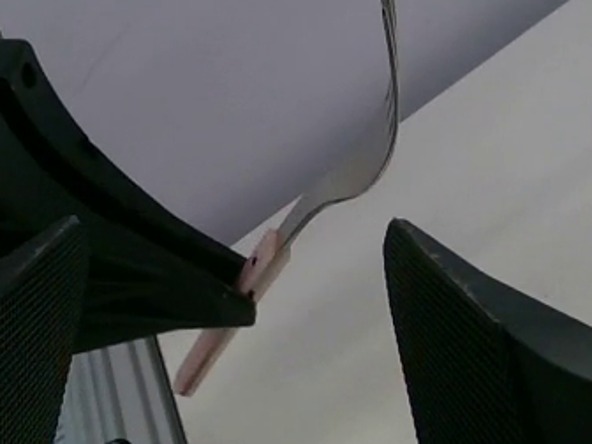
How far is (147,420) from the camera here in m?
0.594

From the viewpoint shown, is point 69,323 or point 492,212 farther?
point 492,212

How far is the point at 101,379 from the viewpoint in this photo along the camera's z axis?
650 millimetres

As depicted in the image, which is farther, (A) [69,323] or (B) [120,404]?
(B) [120,404]

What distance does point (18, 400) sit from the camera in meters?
0.103

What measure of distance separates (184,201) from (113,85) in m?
0.145

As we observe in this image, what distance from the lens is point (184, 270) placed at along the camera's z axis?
226 mm

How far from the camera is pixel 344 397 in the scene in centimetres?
51.9

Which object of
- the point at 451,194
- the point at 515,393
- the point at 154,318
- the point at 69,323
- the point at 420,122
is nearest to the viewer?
the point at 515,393

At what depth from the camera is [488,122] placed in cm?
59.8

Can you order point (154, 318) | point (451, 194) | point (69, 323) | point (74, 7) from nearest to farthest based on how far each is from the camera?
point (69, 323) < point (154, 318) < point (74, 7) < point (451, 194)

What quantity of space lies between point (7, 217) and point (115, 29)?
0.391m

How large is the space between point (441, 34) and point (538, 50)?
9.0cm

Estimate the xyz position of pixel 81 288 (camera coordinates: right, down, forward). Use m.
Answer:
(-0.044, 0.014, 0.141)

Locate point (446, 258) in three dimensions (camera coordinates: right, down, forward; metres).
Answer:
(0.026, 0.006, 0.123)

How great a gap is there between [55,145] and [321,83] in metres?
0.461

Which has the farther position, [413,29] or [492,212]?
[413,29]

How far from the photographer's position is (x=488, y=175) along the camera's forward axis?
1.861 feet

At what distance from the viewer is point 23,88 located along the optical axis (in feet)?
0.634

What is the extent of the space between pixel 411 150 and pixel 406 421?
244 mm

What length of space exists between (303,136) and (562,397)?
24.00 inches

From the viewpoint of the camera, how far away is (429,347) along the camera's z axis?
118mm

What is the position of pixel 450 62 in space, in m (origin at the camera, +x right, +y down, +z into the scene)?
(0.151, -0.158, 0.680)
